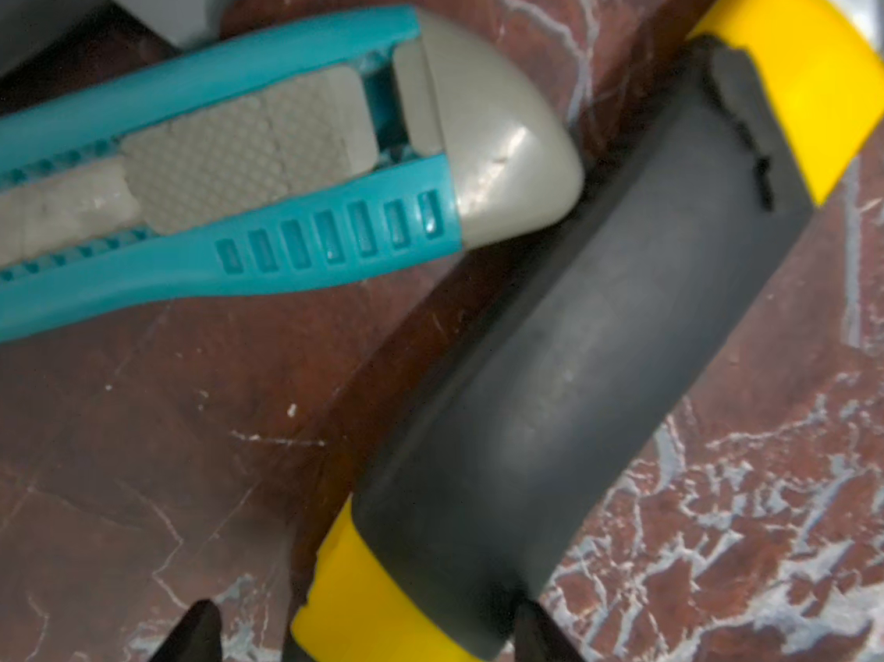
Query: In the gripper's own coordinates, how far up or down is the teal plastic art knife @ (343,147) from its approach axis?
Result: It's 77 millimeters up in the gripper's frame.
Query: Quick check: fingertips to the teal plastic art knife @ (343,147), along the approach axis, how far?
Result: About 14 millimeters, forward only.
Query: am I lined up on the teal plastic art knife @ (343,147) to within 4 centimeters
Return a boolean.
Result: False
